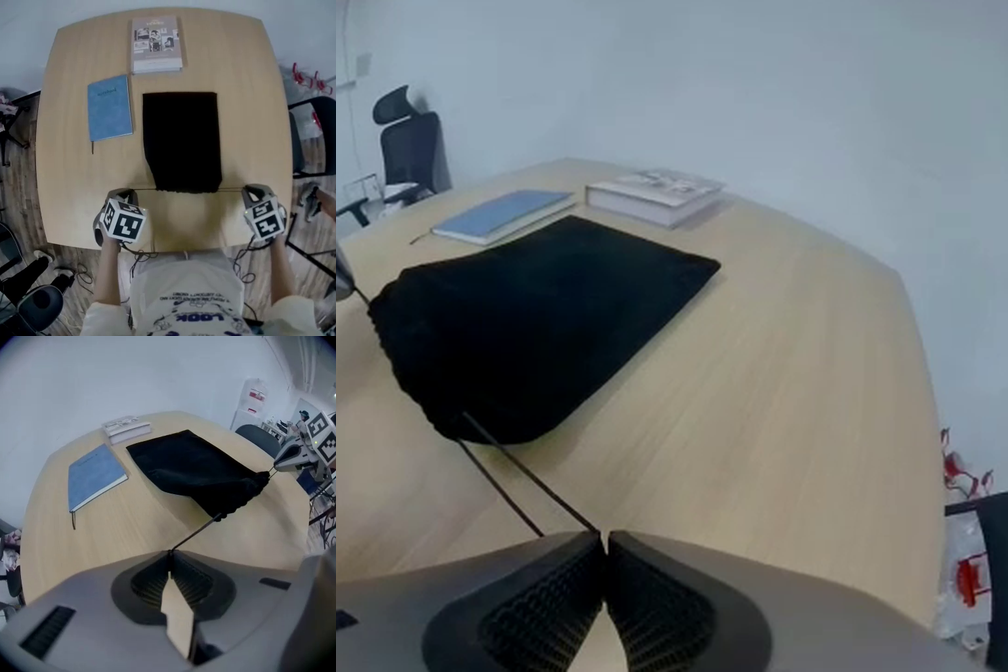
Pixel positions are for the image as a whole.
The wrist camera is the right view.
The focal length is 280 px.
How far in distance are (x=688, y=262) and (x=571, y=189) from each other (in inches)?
14.42

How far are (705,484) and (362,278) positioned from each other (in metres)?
0.481

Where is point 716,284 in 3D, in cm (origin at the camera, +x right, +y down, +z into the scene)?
(5.3, -6.1, 34.1)

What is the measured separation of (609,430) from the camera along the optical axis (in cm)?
17.3

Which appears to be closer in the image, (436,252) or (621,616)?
(621,616)

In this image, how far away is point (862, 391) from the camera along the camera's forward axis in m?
0.262

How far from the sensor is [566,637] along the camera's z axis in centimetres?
5.5

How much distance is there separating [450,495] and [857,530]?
0.895 ft

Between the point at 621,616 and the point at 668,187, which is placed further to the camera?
the point at 668,187

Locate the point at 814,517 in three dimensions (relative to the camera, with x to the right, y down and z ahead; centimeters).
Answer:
(10.1, 11.4, 15.9)

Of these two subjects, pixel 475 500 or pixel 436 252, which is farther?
pixel 436 252

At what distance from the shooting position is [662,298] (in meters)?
0.286

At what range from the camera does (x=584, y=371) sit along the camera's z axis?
0.200 metres

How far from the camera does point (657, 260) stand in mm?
342

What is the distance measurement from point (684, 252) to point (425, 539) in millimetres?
395

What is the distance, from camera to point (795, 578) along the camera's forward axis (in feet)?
0.199

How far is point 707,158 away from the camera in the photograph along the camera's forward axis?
2.330 feet

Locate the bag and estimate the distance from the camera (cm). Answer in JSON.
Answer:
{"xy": [532, 309], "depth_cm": 23.4}
